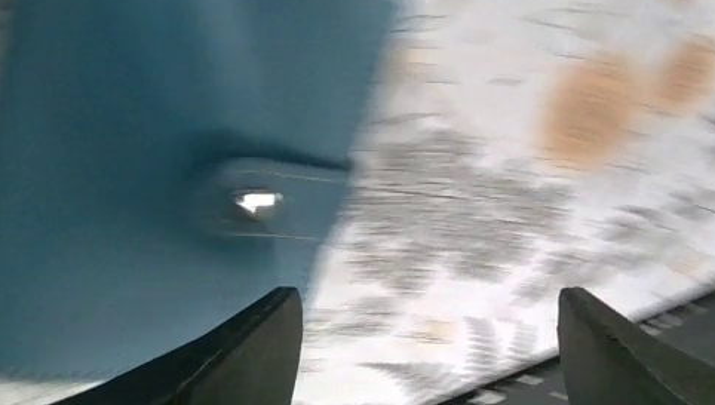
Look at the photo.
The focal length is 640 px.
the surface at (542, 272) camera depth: 23cm
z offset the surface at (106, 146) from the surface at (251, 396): 4cm
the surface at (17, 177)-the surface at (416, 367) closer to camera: the surface at (17, 177)
